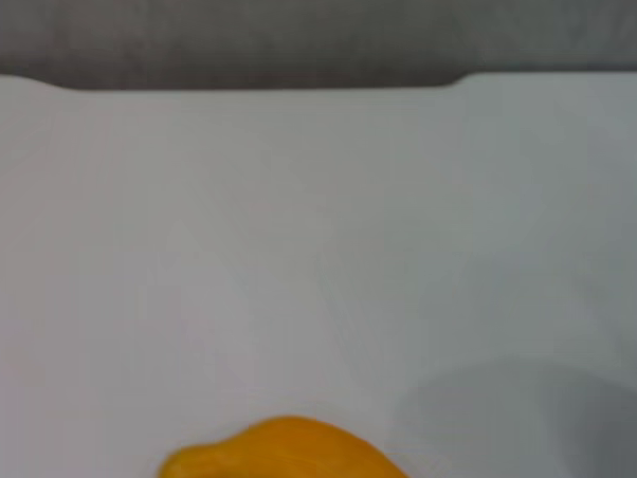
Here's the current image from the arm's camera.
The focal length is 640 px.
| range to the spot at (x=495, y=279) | 380 millimetres |
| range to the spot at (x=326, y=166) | 442 millimetres |
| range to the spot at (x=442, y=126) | 511 millimetres |
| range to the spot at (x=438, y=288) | 367 millimetres |
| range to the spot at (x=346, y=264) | 369 millimetres |
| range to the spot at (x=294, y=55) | 528 millimetres |
